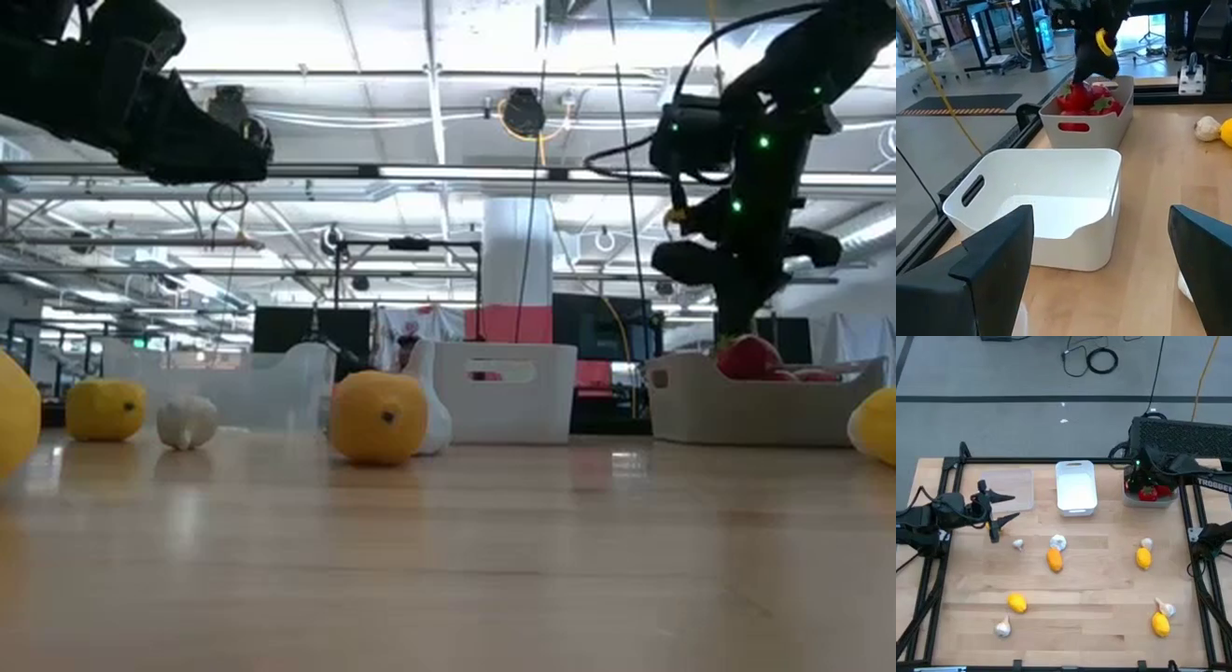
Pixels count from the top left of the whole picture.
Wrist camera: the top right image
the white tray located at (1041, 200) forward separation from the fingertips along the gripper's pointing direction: 31cm
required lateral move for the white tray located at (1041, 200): left
